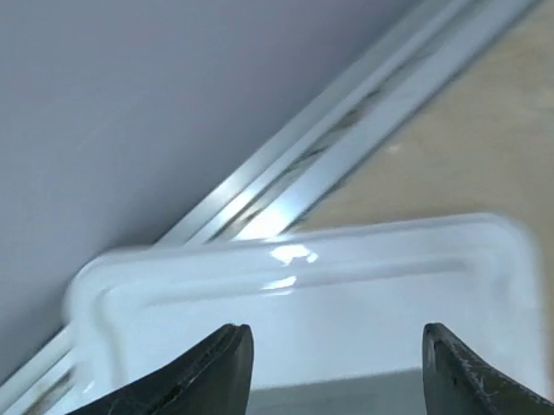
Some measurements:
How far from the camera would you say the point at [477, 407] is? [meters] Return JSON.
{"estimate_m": 0.079}
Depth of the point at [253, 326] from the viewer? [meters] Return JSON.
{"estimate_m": 0.319}
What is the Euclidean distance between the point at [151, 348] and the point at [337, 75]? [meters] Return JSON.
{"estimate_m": 0.212}
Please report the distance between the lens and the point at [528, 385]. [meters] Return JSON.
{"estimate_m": 0.294}
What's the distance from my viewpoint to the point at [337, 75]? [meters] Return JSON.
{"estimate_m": 0.361}
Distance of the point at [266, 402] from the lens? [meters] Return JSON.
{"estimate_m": 0.315}
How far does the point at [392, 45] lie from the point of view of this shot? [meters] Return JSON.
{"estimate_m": 0.358}
